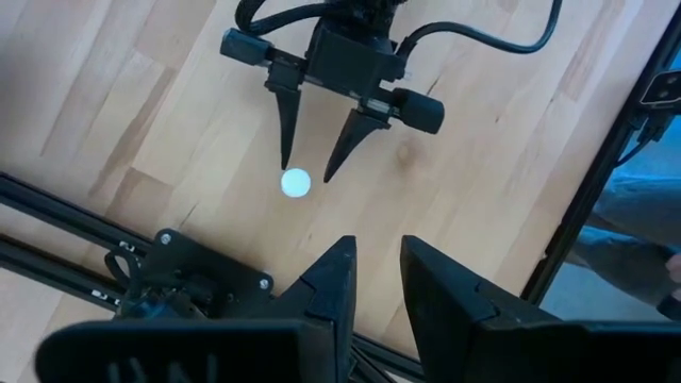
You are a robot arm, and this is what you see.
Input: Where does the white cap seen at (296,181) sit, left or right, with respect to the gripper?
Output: Measured against the claw, the white cap seen at (296,181) lies left.
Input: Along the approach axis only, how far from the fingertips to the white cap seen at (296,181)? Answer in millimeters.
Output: In the gripper's forward direction, the gap from the tips to the white cap seen at (296,181) measures 242 millimeters.
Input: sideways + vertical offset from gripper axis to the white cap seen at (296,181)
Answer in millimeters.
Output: The alignment correction needed for the white cap seen at (296,181) in the tool frame is 59 millimeters left and 52 millimeters down.
